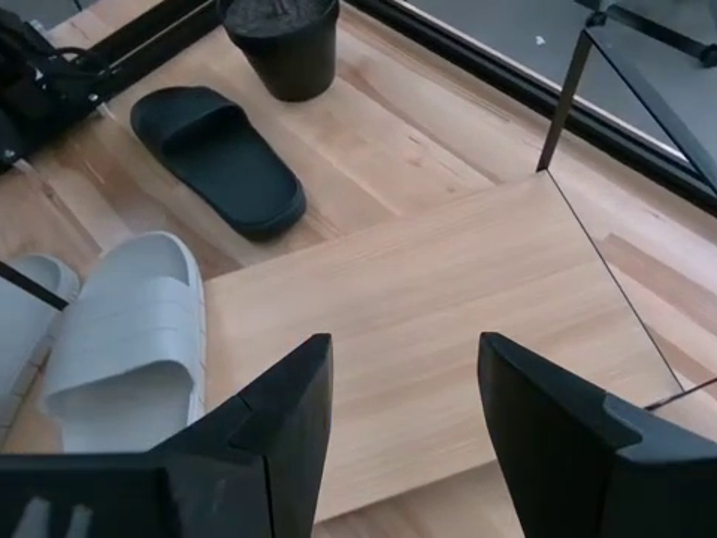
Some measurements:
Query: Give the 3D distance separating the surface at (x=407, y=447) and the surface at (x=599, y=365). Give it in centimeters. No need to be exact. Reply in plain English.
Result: A straight line from the surface at (x=407, y=447) to the surface at (x=599, y=365) would be 14 cm long.
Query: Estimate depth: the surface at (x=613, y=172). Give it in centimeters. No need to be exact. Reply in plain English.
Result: The camera is separated from the surface at (x=613, y=172) by 45 cm.
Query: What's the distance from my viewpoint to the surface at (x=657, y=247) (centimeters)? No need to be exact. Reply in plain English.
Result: The camera is separated from the surface at (x=657, y=247) by 41 cm.
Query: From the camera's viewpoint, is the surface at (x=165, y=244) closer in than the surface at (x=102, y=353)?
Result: Nope
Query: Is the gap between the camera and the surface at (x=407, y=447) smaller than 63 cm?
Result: Yep
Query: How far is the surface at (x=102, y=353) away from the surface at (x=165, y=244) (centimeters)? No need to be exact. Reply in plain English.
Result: The surface at (x=102, y=353) and the surface at (x=165, y=244) are 10 cm apart.
